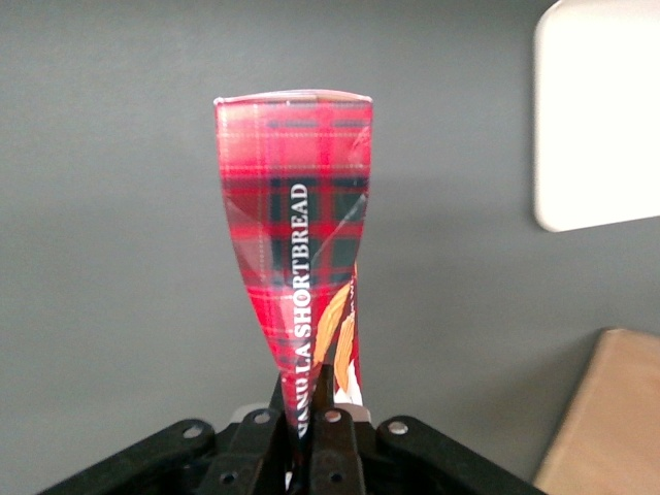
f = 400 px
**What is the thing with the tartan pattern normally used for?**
Packaging shortbread

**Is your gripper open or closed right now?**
It is closed around the item between its fingers.

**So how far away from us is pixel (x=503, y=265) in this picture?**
About 51.7 cm.

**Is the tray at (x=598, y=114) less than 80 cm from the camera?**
Yes.

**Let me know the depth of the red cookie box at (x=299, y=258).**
About 10.1 cm.

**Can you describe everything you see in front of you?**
My black gripper is holding a red tartan package with white lettering that includes the word SHORTBREAD. Behind it is a plain grey surface. A white object with rounded corners is partly visible at the upper right, and a flat-looking brown object is at the lower right.

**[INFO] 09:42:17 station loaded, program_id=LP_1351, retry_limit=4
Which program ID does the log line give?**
The log line gives the program ID LP_1351.

